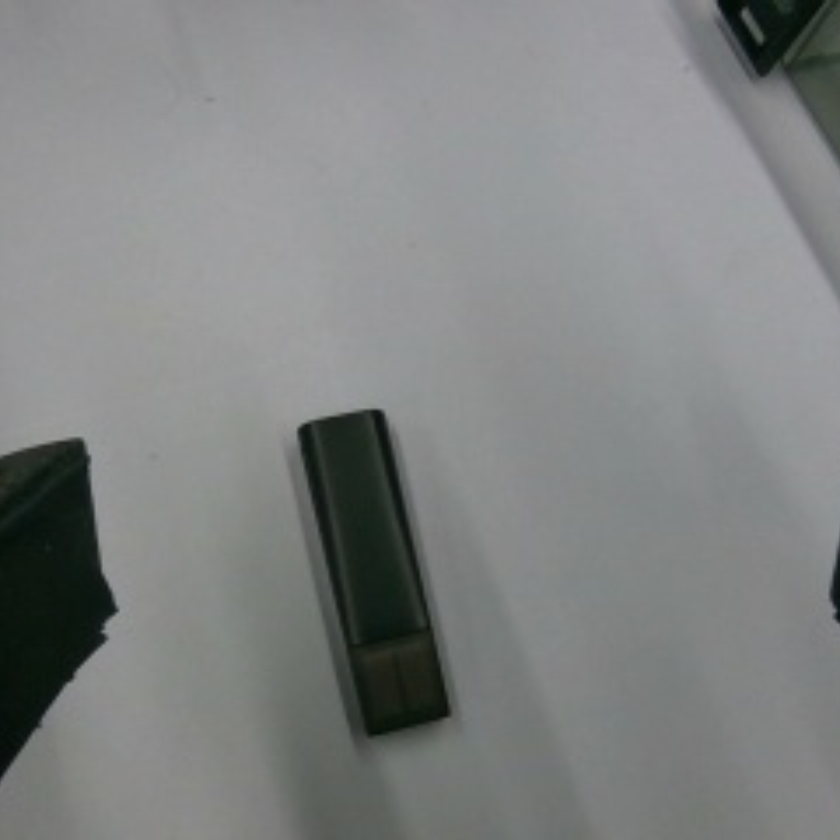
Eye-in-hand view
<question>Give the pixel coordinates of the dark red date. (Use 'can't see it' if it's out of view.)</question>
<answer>can't see it</answer>
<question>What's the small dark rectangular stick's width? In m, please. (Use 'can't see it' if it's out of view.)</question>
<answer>Maybe 0.017 metres.</answer>
